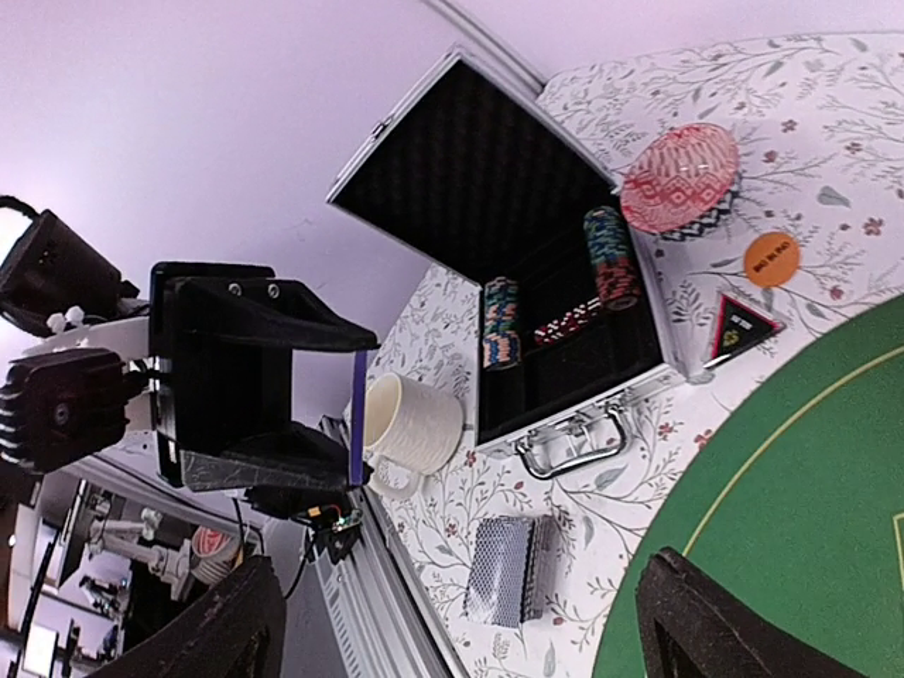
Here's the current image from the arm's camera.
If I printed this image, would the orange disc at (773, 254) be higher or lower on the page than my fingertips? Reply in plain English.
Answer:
The orange disc at (773, 254) is higher in the image.
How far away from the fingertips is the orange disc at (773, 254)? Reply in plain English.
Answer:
From the fingertips, the distance to the orange disc at (773, 254) comes to 341 millimetres.
